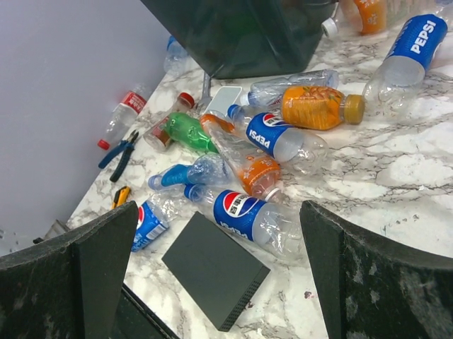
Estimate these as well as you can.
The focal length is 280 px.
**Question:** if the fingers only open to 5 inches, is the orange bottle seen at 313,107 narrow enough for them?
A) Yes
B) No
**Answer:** A) Yes

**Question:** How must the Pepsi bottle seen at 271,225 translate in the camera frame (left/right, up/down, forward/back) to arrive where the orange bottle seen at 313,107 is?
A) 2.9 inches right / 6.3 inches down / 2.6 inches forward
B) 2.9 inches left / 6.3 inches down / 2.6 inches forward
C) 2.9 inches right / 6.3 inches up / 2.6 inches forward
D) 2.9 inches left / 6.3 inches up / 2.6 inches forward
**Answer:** C) 2.9 inches right / 6.3 inches up / 2.6 inches forward

